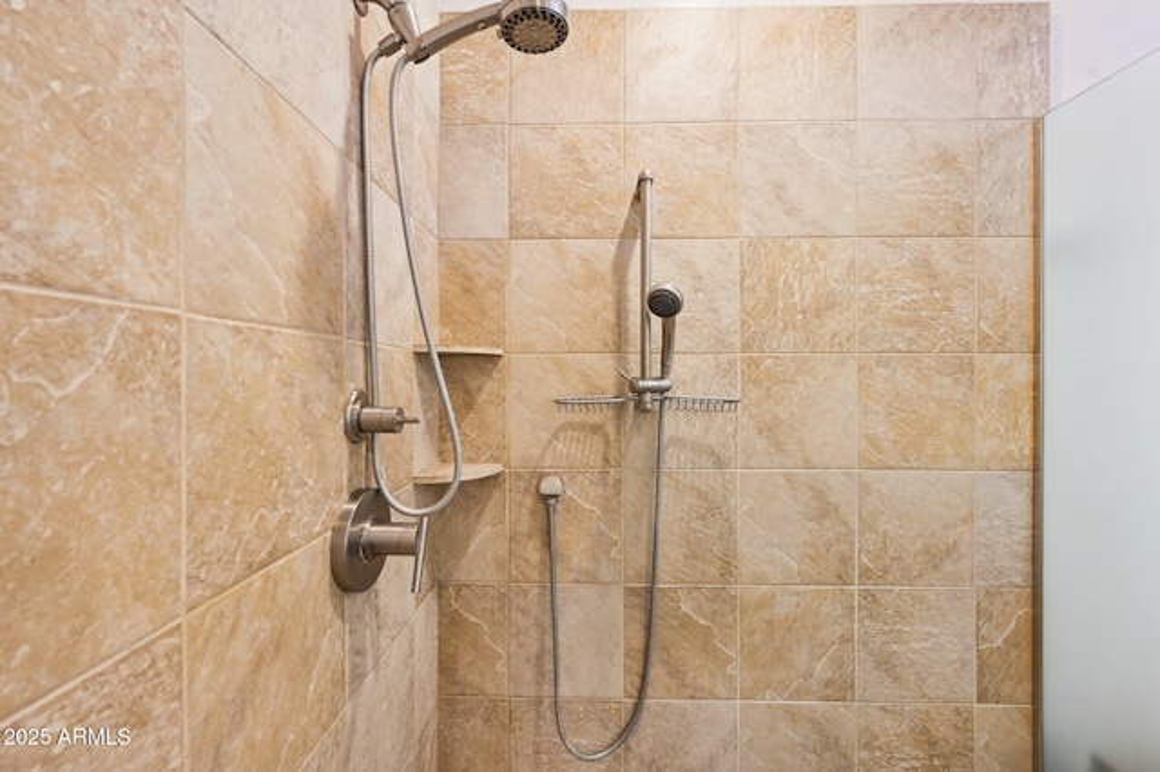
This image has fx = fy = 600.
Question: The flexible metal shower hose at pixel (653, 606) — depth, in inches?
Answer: I'd say 60.8 inches.

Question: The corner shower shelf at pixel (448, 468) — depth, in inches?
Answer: I'd say 60.4 inches.

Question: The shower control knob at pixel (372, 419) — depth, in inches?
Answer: I'd say 42.9 inches.

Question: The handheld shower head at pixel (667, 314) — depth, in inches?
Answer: I'd say 53.7 inches.

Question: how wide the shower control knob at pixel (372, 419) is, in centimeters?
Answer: roughly 7.6 centimeters

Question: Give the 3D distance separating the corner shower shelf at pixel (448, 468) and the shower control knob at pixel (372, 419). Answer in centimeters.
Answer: Around 47.2 centimeters.

